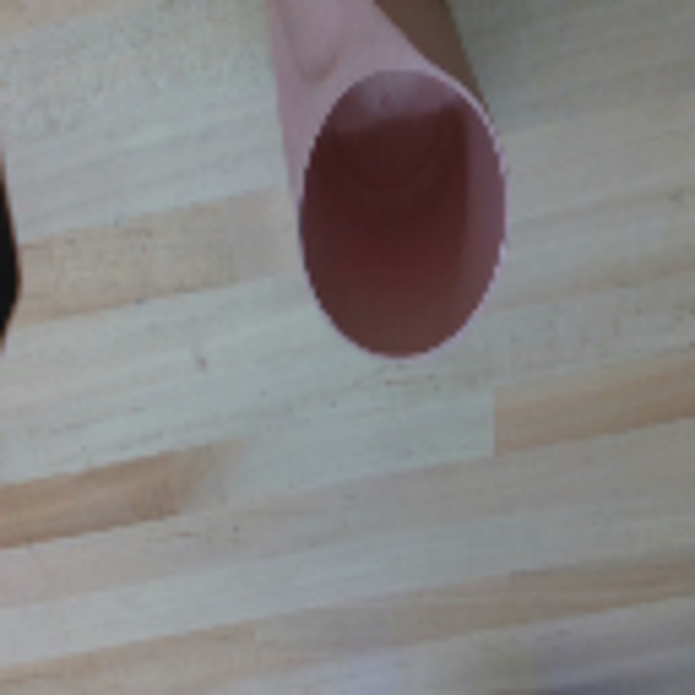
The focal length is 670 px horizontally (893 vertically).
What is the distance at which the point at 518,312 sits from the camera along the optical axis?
0.364 metres

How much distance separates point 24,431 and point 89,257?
0.096 m

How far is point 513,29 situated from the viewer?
0.309 metres

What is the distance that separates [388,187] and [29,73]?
172mm

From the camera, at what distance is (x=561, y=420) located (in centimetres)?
39.0

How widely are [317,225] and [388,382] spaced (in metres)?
0.124

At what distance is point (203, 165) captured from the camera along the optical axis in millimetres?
330

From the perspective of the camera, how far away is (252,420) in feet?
1.271

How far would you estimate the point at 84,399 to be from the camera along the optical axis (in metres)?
0.380

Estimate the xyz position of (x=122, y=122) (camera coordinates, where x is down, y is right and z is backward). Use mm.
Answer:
(-80, -108, -322)

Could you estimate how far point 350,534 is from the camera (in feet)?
1.378

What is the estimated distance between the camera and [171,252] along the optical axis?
0.348 metres

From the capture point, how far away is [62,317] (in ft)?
1.183

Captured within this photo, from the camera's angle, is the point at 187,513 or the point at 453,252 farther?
the point at 187,513

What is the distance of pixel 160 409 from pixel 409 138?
0.595ft

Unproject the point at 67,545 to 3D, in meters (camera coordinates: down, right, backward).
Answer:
(0.093, -0.174, -0.420)

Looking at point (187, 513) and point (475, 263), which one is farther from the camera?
point (187, 513)

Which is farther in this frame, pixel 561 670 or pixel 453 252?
pixel 561 670

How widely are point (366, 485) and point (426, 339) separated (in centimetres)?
16.8

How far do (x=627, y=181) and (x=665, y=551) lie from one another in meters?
0.193

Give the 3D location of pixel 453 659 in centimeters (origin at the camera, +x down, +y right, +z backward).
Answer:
(16.1, 7.2, -46.2)
